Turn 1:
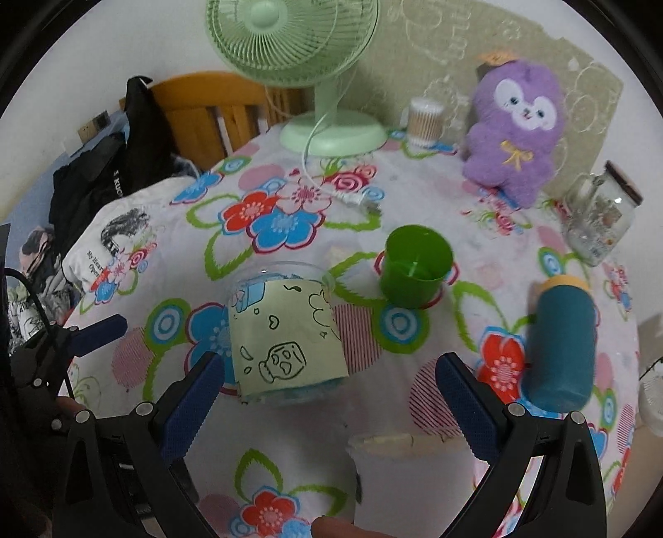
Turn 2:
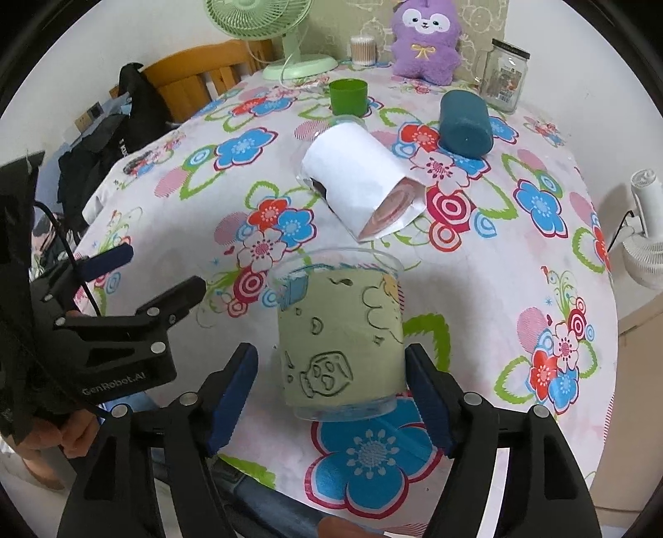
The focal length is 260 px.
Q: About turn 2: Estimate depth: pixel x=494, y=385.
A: About 140 mm.
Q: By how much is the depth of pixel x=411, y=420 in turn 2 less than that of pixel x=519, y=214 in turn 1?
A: 129 mm.
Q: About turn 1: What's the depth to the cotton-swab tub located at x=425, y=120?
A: About 316 mm.
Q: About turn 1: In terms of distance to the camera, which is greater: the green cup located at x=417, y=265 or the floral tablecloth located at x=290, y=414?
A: The green cup.
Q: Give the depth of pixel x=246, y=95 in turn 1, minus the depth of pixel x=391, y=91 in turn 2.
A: 98 mm.
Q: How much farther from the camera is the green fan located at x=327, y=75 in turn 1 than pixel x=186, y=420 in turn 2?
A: 162 mm.
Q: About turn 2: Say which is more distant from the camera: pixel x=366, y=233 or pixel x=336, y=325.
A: Pixel x=366, y=233.
